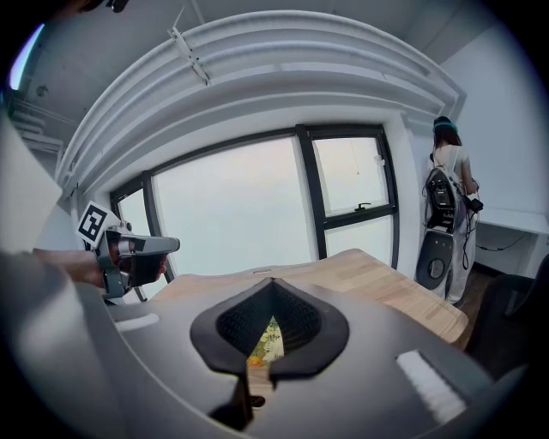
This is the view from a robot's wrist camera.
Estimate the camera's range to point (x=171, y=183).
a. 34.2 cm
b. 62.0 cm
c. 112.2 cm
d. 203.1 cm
c
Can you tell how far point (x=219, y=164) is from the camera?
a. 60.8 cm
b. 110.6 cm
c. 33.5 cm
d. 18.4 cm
b
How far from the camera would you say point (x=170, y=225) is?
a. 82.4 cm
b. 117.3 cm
b
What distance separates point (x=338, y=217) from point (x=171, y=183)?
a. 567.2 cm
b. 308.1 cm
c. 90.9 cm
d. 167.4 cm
d
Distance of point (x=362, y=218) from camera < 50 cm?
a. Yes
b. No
b
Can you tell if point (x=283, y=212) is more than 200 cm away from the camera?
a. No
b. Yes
a
